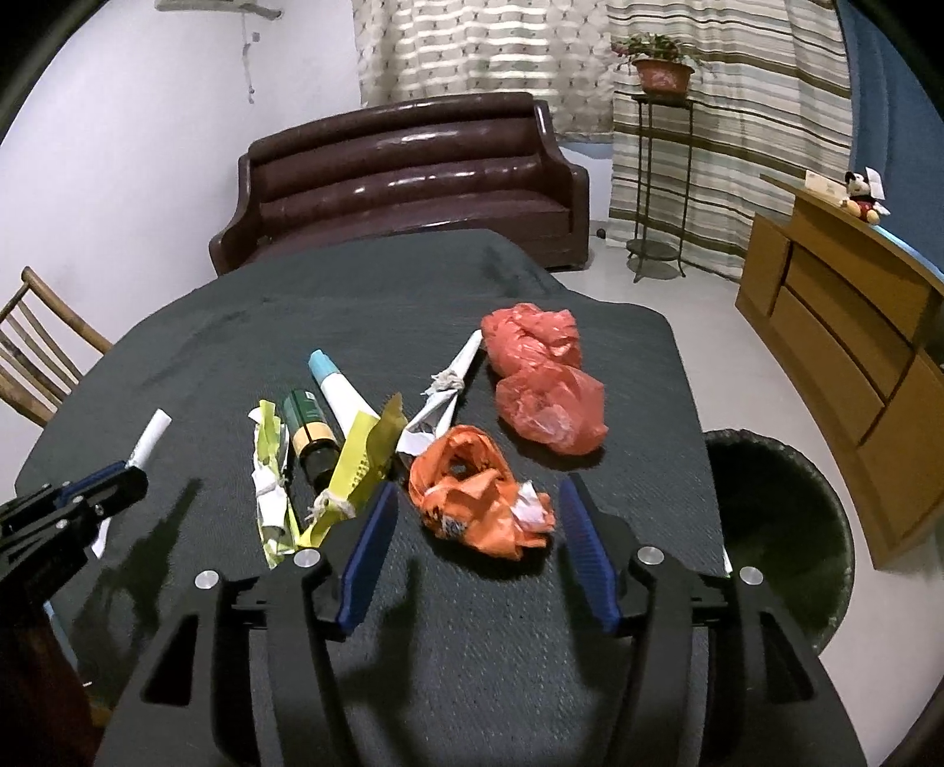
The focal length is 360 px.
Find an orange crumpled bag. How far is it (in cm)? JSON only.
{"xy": [478, 496], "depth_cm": 11.6}
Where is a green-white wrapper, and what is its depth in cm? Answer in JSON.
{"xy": [269, 478], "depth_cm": 15.2}
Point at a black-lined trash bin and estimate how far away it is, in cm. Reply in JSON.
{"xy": [773, 520], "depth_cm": 26.1}
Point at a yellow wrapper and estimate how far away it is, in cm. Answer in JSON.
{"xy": [354, 466], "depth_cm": 14.6}
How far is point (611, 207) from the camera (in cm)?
183.3
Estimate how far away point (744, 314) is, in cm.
127.4
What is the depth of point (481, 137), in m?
1.632
